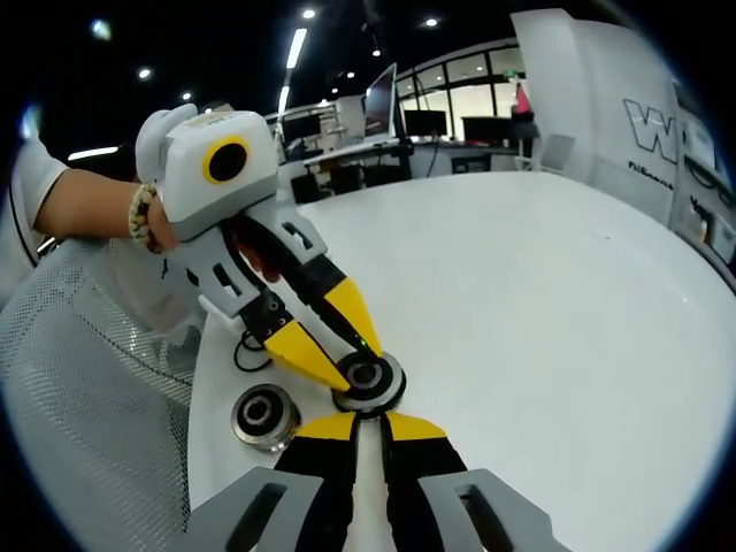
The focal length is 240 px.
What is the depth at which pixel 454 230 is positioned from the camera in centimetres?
31.0

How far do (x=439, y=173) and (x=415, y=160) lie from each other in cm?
21.4

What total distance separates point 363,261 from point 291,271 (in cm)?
13.8

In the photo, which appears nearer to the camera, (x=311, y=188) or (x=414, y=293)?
(x=414, y=293)

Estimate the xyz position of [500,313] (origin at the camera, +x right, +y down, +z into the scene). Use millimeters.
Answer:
(106, 18, 179)

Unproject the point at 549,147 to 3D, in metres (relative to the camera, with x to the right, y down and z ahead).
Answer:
(1.421, -1.144, 1.292)

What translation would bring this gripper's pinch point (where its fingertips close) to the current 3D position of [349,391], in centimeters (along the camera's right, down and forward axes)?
(-1.6, -0.6, 0.0)

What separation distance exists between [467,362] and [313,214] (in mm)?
402

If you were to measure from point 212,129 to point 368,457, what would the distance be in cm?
18.0

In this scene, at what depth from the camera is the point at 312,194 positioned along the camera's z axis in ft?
9.72

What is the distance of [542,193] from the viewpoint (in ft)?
1.46

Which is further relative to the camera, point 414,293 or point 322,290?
point 414,293

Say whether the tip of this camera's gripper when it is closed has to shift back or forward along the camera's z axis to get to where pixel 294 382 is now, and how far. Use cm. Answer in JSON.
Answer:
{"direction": "forward", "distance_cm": 2.9}

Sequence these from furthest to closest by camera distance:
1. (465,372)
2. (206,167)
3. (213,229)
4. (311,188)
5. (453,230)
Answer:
(311,188) → (453,230) → (465,372) → (213,229) → (206,167)

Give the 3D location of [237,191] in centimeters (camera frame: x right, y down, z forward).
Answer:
(-6.7, -5.0, 10.1)

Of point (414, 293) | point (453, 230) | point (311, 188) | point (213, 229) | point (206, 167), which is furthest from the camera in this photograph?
point (311, 188)

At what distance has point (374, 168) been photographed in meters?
2.02

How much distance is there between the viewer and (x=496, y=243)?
10.65 inches

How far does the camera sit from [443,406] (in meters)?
0.13

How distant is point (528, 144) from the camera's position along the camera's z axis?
4.940 ft

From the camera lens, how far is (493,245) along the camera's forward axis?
266mm

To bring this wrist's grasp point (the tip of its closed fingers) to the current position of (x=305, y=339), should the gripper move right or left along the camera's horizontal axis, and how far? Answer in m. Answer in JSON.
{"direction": "left", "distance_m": 0.039}

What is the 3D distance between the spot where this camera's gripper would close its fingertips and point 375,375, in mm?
15

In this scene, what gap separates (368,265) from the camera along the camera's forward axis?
265 millimetres

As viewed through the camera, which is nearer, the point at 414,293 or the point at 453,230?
the point at 414,293

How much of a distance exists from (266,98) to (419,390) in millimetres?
4577

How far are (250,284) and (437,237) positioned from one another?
9.52 inches
